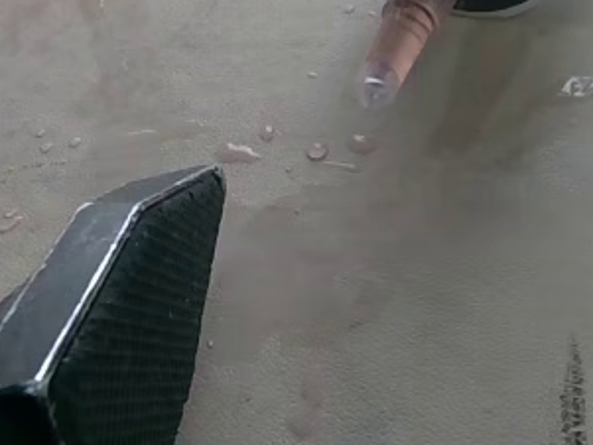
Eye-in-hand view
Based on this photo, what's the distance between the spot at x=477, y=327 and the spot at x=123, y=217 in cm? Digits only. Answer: 4.7
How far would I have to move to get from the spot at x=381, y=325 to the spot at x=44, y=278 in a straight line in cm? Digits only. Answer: 4.6
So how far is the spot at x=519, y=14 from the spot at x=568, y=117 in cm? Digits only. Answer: 2.0
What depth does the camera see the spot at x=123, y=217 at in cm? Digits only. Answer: 7.9
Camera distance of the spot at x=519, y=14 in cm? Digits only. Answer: 12.2
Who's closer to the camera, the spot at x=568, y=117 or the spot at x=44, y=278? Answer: spot at x=44, y=278
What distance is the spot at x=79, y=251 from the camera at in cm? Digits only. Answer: 7.5
